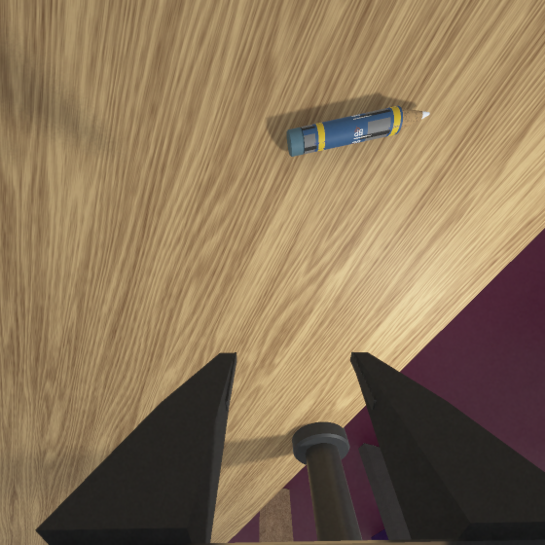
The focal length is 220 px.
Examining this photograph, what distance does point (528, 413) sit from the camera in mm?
1441

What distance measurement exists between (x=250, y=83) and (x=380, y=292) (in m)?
0.229

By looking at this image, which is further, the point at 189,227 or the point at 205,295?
the point at 205,295

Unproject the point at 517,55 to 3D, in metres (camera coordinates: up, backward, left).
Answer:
(0.160, -0.164, -0.181)

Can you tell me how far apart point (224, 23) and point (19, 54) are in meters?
0.143

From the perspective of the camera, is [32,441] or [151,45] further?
[32,441]

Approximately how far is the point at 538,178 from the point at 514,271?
113.6cm

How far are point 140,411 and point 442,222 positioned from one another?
44.8cm

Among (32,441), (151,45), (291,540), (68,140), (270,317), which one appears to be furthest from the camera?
(291,540)

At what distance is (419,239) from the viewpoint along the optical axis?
0.223 meters

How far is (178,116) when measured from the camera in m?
0.172

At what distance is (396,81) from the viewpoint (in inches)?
6.60

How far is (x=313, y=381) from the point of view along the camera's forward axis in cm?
30.6

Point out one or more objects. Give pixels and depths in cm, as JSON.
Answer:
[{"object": "marker", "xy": [350, 129], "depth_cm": 16.4}]

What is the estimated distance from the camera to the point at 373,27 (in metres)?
0.154

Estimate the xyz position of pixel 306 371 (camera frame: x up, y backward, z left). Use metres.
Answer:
(-0.133, -0.298, -0.045)

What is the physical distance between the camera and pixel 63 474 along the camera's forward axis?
38.5cm

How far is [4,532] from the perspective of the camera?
47.4 cm
